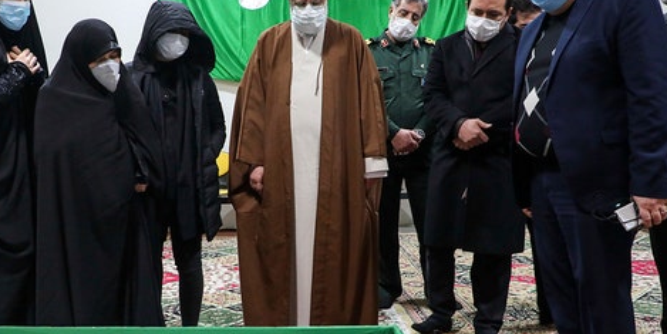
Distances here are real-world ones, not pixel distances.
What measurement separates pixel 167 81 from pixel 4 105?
56 centimetres

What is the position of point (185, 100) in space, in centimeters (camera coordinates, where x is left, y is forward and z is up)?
(53, 217, 24)

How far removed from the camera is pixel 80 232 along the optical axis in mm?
1842

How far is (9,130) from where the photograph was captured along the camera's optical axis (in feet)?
6.11

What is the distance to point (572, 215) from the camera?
1708 millimetres

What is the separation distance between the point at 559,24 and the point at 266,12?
3.77 meters

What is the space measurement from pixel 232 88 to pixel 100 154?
3.71m

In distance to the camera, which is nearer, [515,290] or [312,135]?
[312,135]

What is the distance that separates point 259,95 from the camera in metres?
2.26

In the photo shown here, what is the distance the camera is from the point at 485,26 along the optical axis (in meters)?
2.42

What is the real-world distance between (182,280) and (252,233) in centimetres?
32

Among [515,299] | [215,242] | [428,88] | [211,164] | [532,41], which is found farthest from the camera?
[215,242]

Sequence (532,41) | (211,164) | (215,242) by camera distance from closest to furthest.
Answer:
(532,41) → (211,164) → (215,242)

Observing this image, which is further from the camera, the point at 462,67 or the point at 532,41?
the point at 462,67

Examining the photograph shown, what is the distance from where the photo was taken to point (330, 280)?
88.0 inches

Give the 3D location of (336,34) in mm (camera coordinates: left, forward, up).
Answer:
(-9, 2263, 490)

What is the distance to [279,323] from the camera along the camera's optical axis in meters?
2.24

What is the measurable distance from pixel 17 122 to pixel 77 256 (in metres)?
0.47

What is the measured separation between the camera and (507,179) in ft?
8.19

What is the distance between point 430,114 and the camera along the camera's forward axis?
2.60 metres

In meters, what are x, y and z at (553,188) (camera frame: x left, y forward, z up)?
(-0.61, 1.77, -0.06)

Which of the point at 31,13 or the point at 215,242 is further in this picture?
the point at 215,242

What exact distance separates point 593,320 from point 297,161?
1.07m
